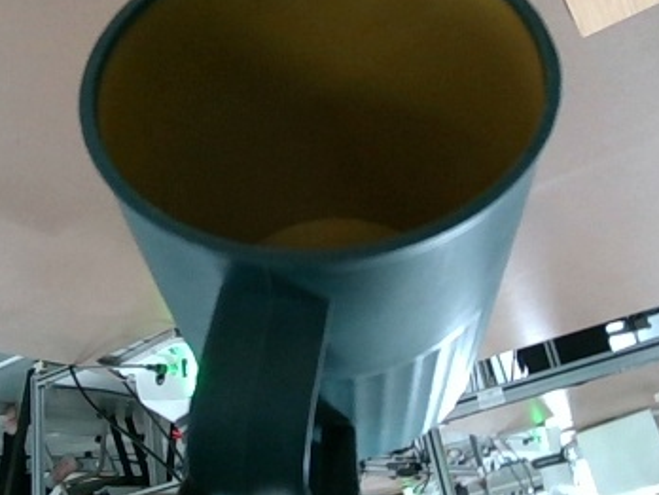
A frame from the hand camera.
Query: How far away does the spot at (391, 437) sit from the point where this was shot? Reply in plain English.
Result: From where the picture was taken, the spot at (391, 437) is about 16.8 cm away.
Query: For the log: distance between the spot at (267, 181) and the spot at (57, 275)? Reply in plain English.
Result: The spot at (267, 181) and the spot at (57, 275) sit about 70.2 cm from each other.
Query: In terms of distance from the camera, does the spot at (281, 88) exceed the spot at (57, 275)? True or false?
Result: false
Query: How much distance separates the camera from the spot at (186, 393)? Reply in plain English.
Result: The spot at (186, 393) is at a depth of 109.8 cm.
